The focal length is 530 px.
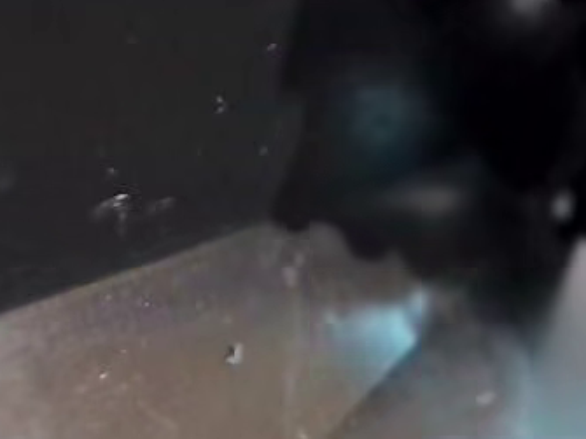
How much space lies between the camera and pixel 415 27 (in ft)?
0.233

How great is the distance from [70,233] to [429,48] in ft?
0.247

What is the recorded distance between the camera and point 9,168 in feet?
0.322

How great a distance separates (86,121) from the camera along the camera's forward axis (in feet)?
0.344

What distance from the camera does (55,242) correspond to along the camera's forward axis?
104mm

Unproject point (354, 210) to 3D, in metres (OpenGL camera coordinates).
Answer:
(0.010, 0.001, -0.082)

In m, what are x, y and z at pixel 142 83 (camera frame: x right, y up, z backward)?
(-0.030, 0.027, -0.110)

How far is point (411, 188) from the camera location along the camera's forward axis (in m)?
0.085

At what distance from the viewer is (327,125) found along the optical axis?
0.242 feet

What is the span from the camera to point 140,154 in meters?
0.113

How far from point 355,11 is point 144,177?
63 mm

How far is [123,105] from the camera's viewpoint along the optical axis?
10.9 cm

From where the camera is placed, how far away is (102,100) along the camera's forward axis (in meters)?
0.106

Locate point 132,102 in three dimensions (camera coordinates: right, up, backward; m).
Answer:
(-0.032, 0.023, -0.110)

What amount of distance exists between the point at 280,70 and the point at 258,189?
0.213 ft
